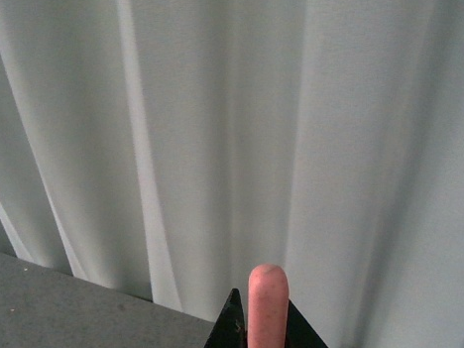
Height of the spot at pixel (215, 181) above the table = 9 in
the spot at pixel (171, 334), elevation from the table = 0 in
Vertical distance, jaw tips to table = 15 in
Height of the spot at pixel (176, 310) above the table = 0 in
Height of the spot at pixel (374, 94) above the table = 13 in
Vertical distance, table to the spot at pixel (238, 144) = 10 in
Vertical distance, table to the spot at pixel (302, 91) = 14 in
